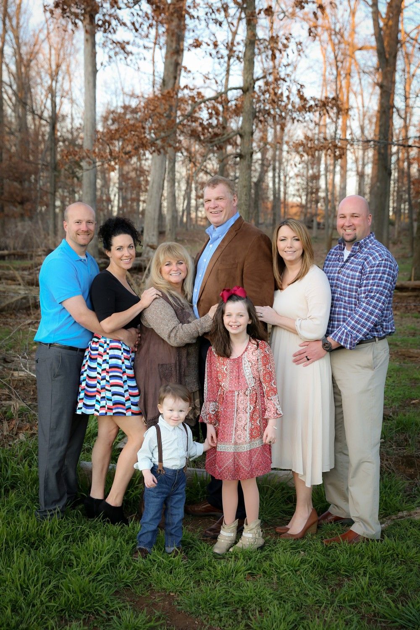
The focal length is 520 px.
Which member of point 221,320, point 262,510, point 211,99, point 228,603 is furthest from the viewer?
point 211,99

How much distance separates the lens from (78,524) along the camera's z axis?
3803 millimetres

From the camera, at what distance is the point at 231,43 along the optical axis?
9586 mm

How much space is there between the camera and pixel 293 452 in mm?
3826

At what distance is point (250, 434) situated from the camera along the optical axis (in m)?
3.57

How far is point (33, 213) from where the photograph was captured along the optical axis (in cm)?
2791

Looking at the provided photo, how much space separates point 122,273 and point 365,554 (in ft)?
8.60

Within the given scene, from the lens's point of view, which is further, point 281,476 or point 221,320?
point 281,476

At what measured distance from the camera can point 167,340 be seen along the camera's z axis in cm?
372

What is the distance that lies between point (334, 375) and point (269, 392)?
0.62m

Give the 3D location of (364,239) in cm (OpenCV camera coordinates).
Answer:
(113, -55, 379)

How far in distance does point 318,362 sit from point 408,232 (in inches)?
1042

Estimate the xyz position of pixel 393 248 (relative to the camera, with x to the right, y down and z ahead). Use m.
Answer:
(10.69, -3.86, 30.20)

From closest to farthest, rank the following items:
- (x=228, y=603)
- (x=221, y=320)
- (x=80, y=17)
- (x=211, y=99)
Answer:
(x=228, y=603) < (x=221, y=320) < (x=211, y=99) < (x=80, y=17)

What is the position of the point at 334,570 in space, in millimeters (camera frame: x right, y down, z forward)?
(813, 1665, 3381)

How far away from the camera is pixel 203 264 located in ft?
13.6

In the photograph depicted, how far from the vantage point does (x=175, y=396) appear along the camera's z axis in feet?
11.4

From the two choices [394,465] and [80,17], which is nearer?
[394,465]

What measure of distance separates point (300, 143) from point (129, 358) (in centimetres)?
704

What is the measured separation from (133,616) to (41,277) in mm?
2307

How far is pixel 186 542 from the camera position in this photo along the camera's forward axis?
12.2 ft

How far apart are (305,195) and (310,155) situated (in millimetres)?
32654

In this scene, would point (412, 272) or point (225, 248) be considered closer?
point (225, 248)
